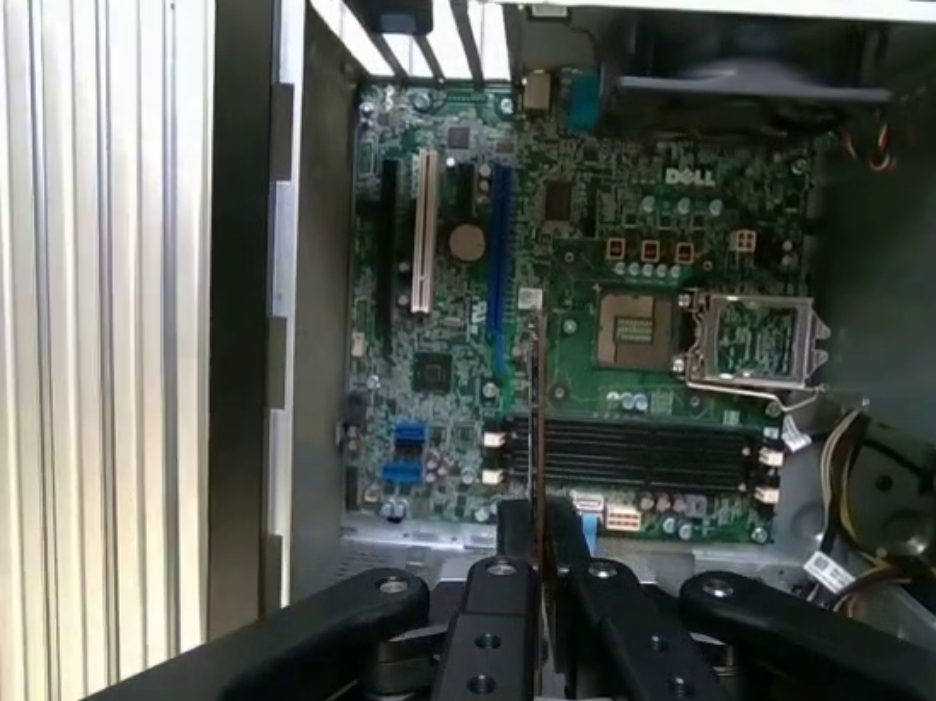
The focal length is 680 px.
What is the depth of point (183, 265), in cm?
39.5
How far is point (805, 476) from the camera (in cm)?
38.5
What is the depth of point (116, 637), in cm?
42.5
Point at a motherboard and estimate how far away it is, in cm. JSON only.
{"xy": [519, 236], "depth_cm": 36.9}
